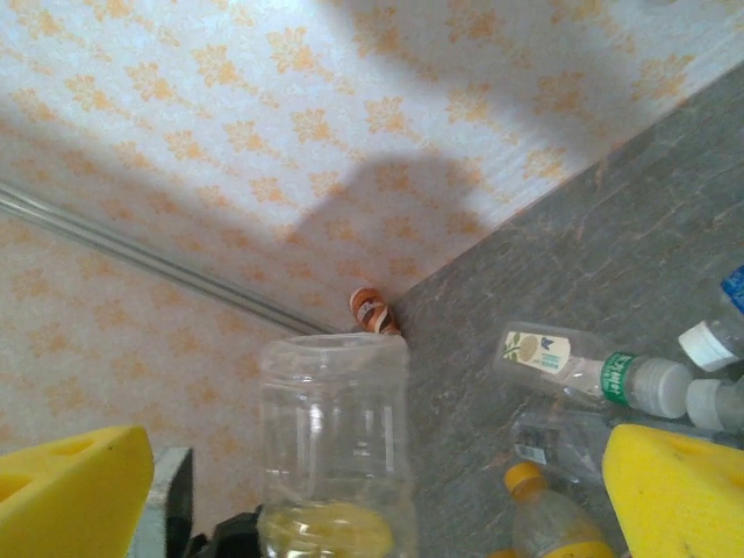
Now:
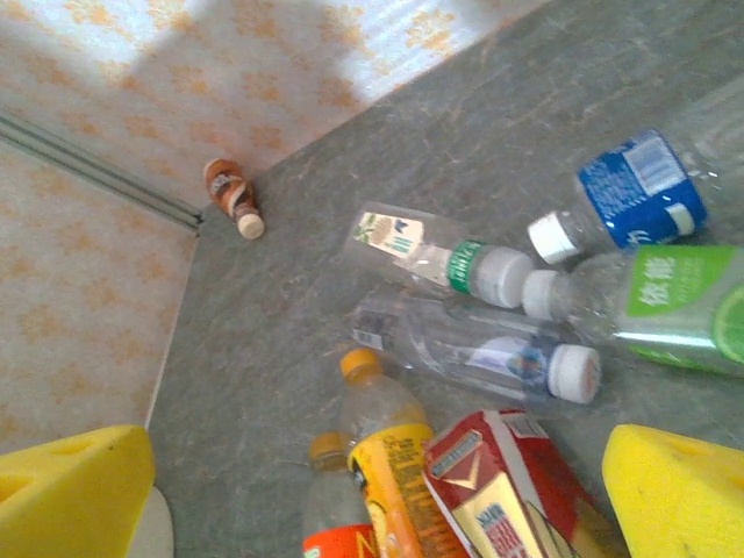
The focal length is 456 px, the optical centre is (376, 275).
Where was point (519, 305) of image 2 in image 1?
[683, 415]
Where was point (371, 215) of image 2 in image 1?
[516, 334]
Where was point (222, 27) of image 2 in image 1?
[366, 188]
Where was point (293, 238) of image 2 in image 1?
[437, 356]
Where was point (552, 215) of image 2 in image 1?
[702, 325]
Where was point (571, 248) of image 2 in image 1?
[730, 356]
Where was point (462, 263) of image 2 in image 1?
[615, 375]
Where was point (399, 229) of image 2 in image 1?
[545, 346]
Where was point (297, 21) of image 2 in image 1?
[426, 174]
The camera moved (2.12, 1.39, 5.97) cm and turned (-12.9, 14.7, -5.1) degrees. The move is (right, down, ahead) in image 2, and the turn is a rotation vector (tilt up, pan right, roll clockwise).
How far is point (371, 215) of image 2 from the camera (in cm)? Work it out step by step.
Match in image 1: (516, 334)
Lens distortion: small
Corrected for the turn = (516, 334) rotated by (12.9, -14.7, 5.1) degrees = (393, 237)
Shift in x = 393 - 371 = 22 px
Pixels from centre = 393 - 376 = 17 px
Depth = (focal length * move right - pixels from centre * move ahead) / shift = (456 * 2.12 - 17 * 5.97) / 22 = (966.72 - 101.49) / 22 = 865.23 / 22 = 39.3 cm
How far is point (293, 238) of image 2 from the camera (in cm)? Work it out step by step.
Match in image 1: (437, 356)
Lens distortion: small
Corrected for the turn = (437, 356) rotated by (12.9, -14.7, 5.1) degrees = (316, 252)
Shift in x = 316 - 293 = 23 px
Pixels from centre = 316 - 376 = -60 px
Depth = (focal length * move right - pixels from centre * move ahead) / shift = (456 * 2.12 - (-60) * 5.97) / 23 = (966.72 - (-358.2)) / 23 = 1324.92 / 23 = 57.6 cm
